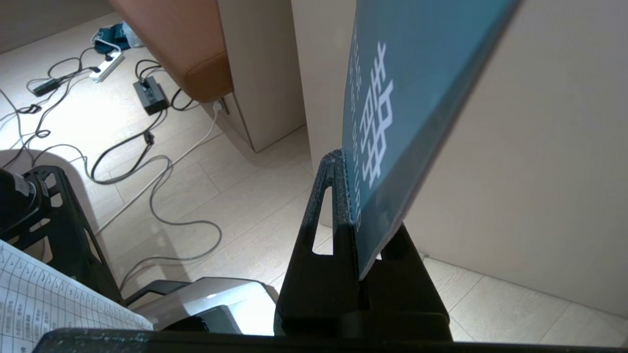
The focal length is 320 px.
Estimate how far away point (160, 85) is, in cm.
152.5
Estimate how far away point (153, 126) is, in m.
1.386
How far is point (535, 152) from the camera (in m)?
0.496
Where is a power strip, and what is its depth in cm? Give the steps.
Location: (108, 65)
Endpoints: (93, 80), (121, 52)
Size in pixels = sqrt((121 - 93)^2 + (80 - 52)^2) = 40 px
True size ≈ 21.5 cm
Depth = focal length * true size / size in pixels = 320 * 21.5 / 40 = 172.0 cm
